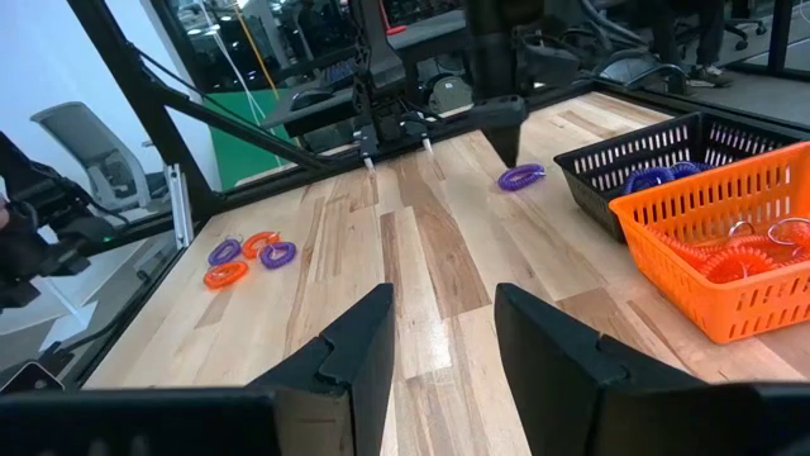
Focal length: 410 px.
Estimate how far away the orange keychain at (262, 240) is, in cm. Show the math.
Real size: about 5.1 cm
Opposite edges: (243, 255), (274, 231)
Apparent size = sqrt((274 - 243)^2 + (255 - 231)^2) = 39 px
Distance = focal length * real size / apparent size = 410 * 5.1 / 39 = 53.6 cm
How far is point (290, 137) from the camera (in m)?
1.11
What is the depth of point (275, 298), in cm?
43.9
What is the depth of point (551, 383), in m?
0.07
